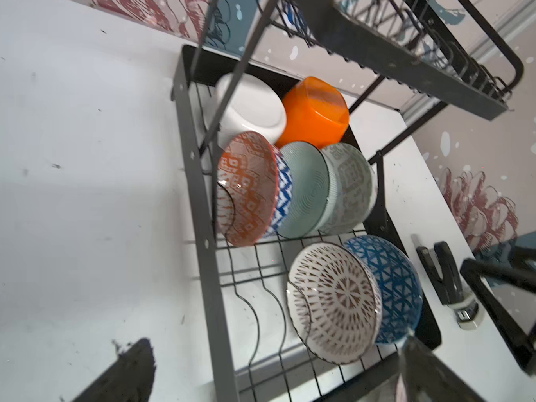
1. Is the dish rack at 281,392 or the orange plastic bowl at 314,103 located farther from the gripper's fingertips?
the orange plastic bowl
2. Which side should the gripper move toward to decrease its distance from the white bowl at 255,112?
left
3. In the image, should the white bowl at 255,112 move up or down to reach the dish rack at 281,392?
down
